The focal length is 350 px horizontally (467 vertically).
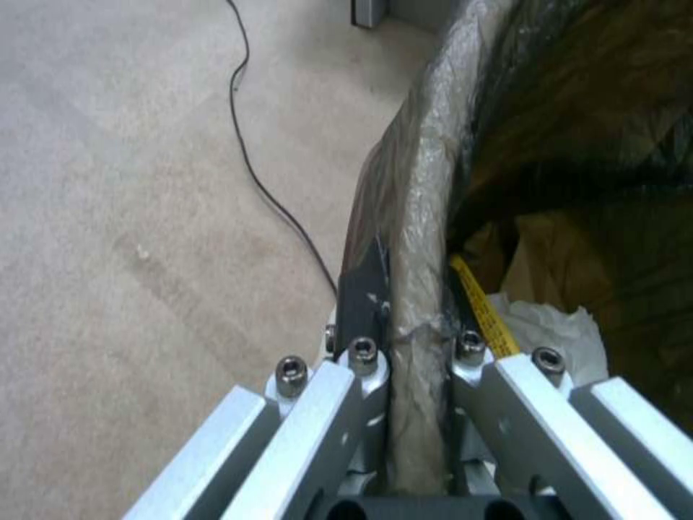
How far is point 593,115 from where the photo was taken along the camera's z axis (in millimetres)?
187

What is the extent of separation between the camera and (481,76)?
0.113m

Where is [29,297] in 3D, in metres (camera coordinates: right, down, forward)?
(-0.504, 0.038, 0.554)

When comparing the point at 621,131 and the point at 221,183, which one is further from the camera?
the point at 221,183

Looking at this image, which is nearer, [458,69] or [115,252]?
[458,69]

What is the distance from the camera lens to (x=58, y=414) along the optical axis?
0.466 meters

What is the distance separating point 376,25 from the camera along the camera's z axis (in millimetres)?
970

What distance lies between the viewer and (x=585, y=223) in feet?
0.773

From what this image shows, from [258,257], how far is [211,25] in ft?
2.225

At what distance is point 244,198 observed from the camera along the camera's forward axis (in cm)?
65.7

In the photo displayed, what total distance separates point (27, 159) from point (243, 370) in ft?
2.033

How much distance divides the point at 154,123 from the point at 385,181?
0.801 meters

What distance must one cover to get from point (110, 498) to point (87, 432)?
0.262 ft

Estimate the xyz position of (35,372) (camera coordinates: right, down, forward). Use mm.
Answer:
(-442, 113, 494)

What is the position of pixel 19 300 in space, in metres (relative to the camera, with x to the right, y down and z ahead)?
(-0.520, 0.041, 0.553)

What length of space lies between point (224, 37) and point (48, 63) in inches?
17.65

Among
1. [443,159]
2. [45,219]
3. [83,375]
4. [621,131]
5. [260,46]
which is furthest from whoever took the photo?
[260,46]

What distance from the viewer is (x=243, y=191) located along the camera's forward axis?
0.665 metres

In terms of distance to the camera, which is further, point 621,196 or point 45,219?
point 45,219

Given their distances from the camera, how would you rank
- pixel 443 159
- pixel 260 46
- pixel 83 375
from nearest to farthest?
1. pixel 443 159
2. pixel 83 375
3. pixel 260 46

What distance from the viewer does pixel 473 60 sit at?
0.111 metres

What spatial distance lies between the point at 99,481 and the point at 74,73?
2.666ft

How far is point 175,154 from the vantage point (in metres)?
0.720
